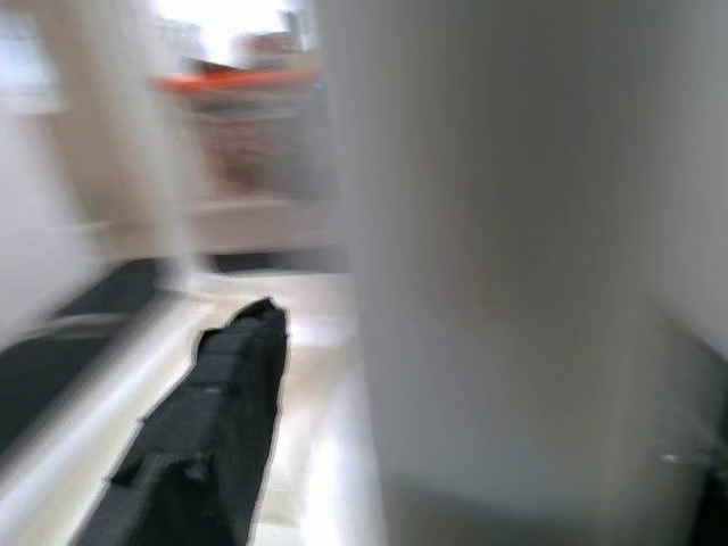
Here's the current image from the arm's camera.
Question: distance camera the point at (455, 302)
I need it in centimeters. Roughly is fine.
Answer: 5

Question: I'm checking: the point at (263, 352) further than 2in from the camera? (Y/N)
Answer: Y

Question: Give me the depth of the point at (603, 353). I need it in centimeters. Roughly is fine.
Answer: 5

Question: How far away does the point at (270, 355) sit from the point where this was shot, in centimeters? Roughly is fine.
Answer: 9

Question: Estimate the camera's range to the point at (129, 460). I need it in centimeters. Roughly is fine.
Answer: 6

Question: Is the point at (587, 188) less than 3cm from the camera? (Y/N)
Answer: N

